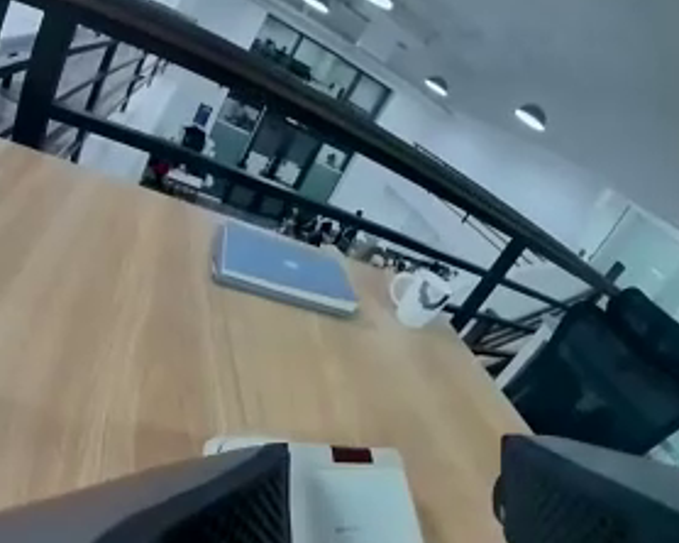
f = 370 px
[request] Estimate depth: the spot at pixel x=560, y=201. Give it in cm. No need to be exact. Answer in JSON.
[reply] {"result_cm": 519}
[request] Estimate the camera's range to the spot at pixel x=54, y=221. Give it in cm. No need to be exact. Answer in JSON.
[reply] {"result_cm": 40}
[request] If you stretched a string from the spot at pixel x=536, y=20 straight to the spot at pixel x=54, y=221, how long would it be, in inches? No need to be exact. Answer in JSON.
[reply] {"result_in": 197}
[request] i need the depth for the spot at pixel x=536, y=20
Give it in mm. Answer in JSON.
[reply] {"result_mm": 3476}
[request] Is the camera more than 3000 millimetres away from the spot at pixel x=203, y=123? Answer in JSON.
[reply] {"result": true}
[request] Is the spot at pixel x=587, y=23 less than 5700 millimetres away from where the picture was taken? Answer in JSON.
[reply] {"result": true}
